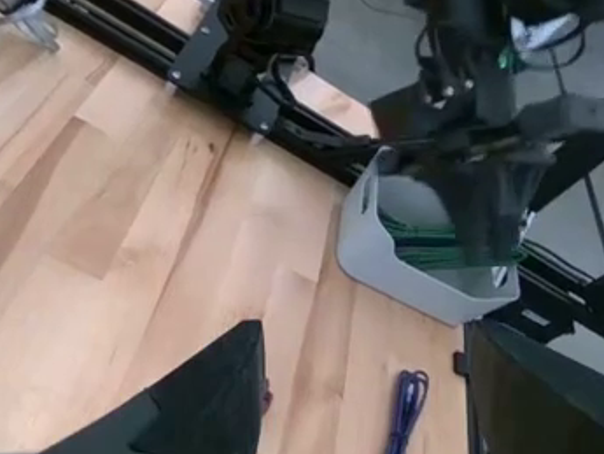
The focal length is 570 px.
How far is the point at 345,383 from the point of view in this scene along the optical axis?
0.515 m

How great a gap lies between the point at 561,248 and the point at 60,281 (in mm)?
2736

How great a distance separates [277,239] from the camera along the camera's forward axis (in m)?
0.579

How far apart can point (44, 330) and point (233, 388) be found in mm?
372

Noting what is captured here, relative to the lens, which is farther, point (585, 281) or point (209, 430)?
point (585, 281)

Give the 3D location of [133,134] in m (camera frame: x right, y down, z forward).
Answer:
(-0.163, -0.090, 0.561)

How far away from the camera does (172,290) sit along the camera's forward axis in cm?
47.9

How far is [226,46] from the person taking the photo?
24.20 inches

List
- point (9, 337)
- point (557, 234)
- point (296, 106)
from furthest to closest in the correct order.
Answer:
point (557, 234), point (296, 106), point (9, 337)

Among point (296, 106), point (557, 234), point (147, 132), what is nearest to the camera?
point (147, 132)

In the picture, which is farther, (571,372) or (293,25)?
(293,25)

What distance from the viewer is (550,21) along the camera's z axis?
0.374 m

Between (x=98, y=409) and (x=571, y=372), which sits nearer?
(x=571, y=372)

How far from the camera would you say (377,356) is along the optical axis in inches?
21.87

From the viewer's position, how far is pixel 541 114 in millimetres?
340

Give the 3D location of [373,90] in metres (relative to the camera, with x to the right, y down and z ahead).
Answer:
(0.343, -0.646, 2.709)

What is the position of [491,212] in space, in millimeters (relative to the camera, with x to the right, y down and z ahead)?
(132, -10, 392)

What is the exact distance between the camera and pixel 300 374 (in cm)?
49.6

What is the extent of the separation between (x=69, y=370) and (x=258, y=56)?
14.61 inches

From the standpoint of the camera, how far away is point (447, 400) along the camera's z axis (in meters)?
0.571

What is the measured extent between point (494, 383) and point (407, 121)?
335mm

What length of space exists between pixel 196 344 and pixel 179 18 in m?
0.431

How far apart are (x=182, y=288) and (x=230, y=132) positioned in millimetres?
218
